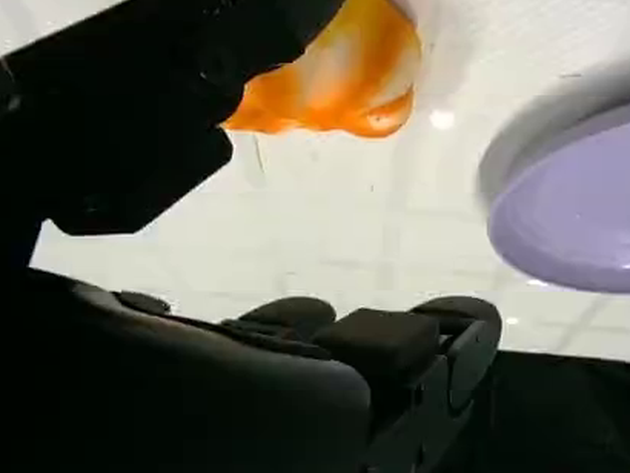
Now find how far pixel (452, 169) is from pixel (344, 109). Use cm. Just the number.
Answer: 11.1
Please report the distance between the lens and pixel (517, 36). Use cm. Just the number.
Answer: 24.3
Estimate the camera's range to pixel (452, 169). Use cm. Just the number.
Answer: 33.0
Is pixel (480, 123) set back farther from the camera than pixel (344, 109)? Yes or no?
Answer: Yes.
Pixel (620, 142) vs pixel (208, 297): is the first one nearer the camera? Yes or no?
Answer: Yes.
